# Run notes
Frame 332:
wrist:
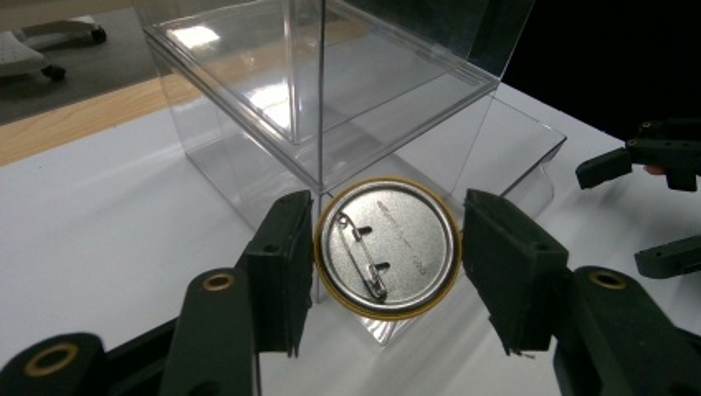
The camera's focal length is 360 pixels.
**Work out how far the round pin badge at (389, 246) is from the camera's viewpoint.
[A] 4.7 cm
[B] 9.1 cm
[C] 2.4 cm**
B

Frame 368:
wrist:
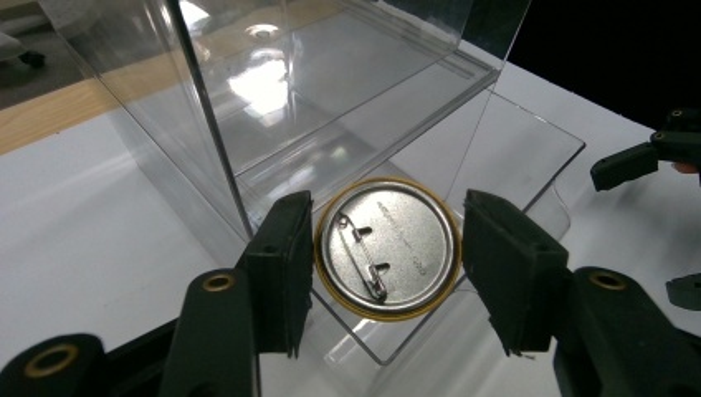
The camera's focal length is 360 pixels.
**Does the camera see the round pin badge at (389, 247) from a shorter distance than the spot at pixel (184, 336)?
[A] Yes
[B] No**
B

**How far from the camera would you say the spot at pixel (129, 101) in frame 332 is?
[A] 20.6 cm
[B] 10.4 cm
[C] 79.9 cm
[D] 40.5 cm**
D

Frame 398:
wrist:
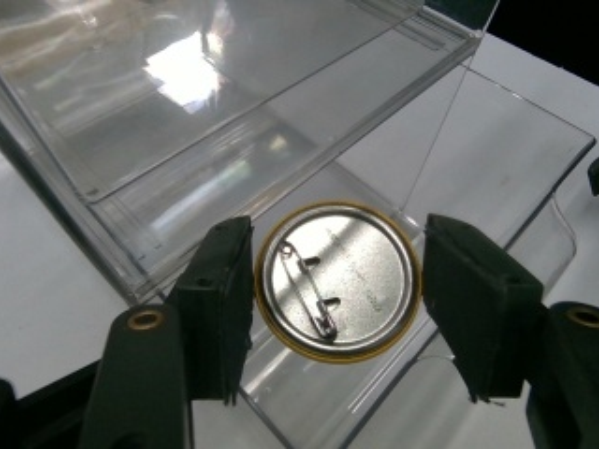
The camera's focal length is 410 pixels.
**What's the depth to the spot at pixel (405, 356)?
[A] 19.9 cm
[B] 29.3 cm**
A

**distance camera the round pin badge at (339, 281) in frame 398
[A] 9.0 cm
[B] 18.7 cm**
A

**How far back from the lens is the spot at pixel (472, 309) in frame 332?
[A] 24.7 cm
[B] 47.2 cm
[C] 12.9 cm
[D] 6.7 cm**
A

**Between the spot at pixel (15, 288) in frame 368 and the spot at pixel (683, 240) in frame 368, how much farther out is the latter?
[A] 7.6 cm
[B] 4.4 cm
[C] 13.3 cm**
B

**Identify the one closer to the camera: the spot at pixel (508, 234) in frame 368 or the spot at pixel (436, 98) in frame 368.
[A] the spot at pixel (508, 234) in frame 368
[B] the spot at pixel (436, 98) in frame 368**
A

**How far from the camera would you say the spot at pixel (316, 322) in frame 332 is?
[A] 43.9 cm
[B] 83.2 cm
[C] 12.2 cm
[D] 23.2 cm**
D

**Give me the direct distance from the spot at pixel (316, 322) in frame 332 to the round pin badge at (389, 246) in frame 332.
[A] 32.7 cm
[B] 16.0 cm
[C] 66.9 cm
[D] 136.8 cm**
B

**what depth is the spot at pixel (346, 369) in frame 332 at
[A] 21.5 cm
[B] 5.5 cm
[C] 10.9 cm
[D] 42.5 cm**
A

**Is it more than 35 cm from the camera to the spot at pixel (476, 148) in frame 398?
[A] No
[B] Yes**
A

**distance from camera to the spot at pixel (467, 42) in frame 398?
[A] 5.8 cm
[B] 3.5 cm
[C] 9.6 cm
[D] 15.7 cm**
D

